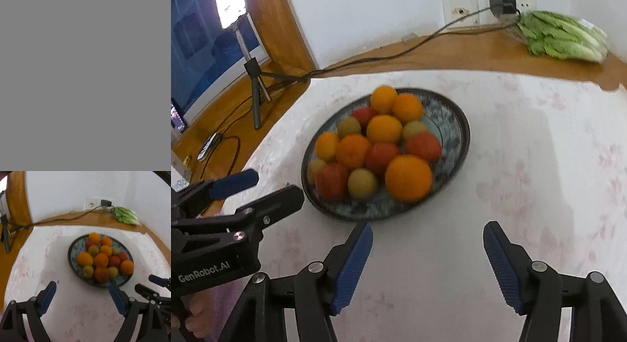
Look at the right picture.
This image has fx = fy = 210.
(1) Estimate the true distance between the dark patterned plate at (456, 121) and the cloth at (549, 180).
A) 15 centimeters B) 22 centimeters C) 11 centimeters D) 32 centimeters
Solution: C
(2) Estimate the true distance between the large orange at (409, 177) and the wall sockets at (489, 18).
A) 51 centimeters B) 32 centimeters
Solution: A
(3) Can the hand, opened 2 centimeters, get around the large orange at (409, 177)?
A) No B) Yes
Solution: A
(4) Now determine: the wall sockets at (489, 18) or the cloth at (549, 180), which is farther from the camera?
A) the cloth B) the wall sockets
Solution: B
(5) From the camera, how far is the large orange at (409, 177)?
A) 15 centimeters B) 8 centimeters
Solution: A
